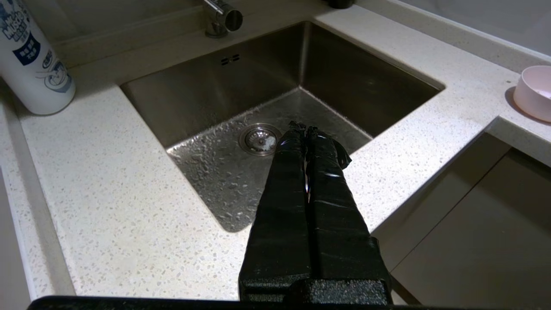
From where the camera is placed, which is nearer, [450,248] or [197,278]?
[197,278]

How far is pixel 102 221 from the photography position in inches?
13.27

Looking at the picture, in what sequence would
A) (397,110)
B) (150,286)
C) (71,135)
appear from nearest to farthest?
(150,286) < (71,135) < (397,110)

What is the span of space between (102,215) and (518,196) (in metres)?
0.715

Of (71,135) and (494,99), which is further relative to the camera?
(494,99)

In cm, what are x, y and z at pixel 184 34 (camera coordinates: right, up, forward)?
(-21.3, 29.5, 65.2)

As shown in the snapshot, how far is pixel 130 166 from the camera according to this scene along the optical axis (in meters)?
0.390

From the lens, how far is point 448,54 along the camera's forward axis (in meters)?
0.624

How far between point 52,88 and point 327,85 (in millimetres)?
623

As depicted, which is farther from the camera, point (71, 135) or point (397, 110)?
point (397, 110)

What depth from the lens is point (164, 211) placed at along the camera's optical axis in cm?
34.7

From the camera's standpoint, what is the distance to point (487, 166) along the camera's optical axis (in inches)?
22.08

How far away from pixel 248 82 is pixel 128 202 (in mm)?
482

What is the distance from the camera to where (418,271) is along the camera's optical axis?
91.2 cm

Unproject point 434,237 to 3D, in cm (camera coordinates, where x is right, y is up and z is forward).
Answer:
(44.2, -21.4, 77.7)

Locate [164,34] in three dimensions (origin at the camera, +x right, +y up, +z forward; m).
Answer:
(-0.250, 0.284, 0.625)

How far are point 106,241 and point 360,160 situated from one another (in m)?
0.345

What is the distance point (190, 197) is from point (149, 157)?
0.098 m

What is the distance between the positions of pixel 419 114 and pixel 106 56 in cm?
62.3

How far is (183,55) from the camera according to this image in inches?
23.84

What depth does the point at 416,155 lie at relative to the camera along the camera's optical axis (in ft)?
1.386

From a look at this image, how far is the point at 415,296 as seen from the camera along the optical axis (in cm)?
99.7

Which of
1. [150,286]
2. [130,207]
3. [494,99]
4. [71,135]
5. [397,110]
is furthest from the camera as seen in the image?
[397,110]
